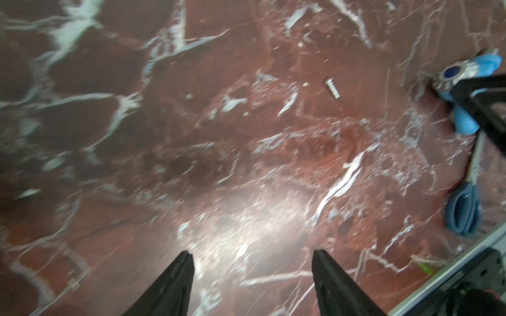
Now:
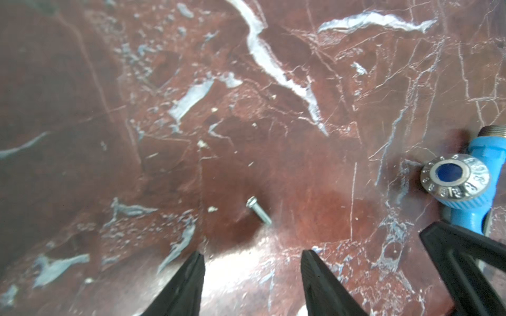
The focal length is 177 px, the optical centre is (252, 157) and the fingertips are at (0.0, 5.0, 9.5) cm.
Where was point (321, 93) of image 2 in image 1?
[367, 20]
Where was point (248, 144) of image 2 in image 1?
[325, 47]
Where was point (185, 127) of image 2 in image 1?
[292, 33]
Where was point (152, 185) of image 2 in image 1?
[276, 65]
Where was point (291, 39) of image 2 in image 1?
out of view
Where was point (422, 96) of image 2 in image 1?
[433, 28]
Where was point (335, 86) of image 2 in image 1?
[375, 16]
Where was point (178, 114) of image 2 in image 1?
[288, 25]
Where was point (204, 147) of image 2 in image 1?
[301, 46]
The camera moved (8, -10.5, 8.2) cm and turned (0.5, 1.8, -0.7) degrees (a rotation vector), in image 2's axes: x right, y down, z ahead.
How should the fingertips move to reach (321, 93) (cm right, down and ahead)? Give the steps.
Same point in image 1: (367, 20)
Lens distortion: small, but non-square pixels can throw off triangulation
Estimated depth ≈ 13.6 cm
Right of the camera ≈ 5.4 cm
Down from the camera ≈ -4.6 cm
Offset = (right, down, depth) − fingertips = (5.4, -4.6, 13.6) − (0.0, 5.0, 9.5) = (5.4, -9.6, 4.1) cm
Is that point where the fingertips would close? no
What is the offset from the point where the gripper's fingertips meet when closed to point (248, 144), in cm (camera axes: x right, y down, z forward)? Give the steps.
Same point in image 1: (325, 47)
Lens distortion: small, but non-square pixels can throw off triangulation
Estimated depth ≈ 12.1 cm
Right of the camera = (x − centre x) × depth / focal length = (248 − 252) × 12.1 / 177 = -0.3 cm
Down from the camera = (y − centre y) × depth / focal length = (144 − 157) × 12.1 / 177 = -0.9 cm
Offset = (right, down, depth) − fingertips = (-0.3, -0.9, 12.1) − (0.0, 5.0, 9.5) = (-0.3, -5.9, 2.6) cm
Is that point where the fingertips would close? no
